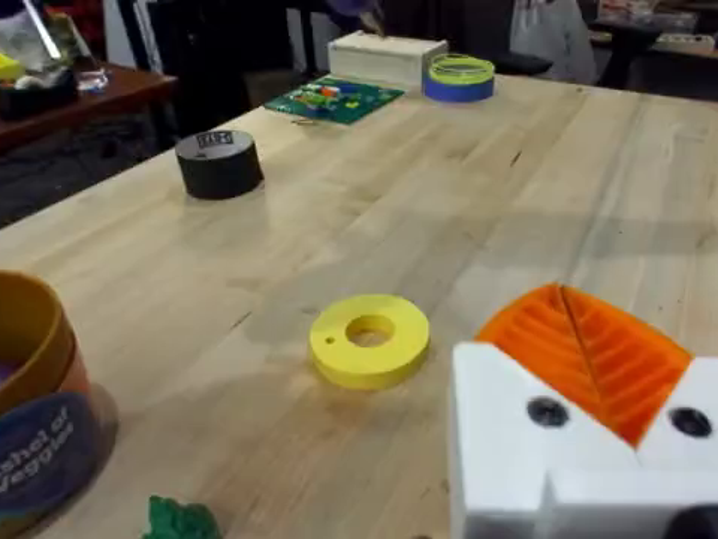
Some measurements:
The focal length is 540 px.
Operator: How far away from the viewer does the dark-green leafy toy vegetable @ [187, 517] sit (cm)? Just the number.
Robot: 28.0
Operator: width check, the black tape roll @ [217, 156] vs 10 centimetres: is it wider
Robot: no
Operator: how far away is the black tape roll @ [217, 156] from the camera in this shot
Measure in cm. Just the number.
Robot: 59.8
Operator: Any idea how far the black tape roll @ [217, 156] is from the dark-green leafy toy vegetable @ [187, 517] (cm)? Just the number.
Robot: 42.1
